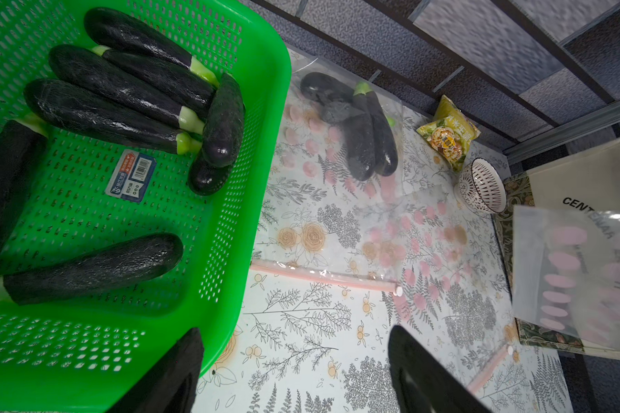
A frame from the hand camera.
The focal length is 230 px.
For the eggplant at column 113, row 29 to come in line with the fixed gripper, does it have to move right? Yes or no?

Yes

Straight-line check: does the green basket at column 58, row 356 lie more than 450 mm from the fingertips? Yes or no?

No

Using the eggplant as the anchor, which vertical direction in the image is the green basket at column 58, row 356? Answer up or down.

Down

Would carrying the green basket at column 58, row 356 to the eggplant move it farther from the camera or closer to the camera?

Farther

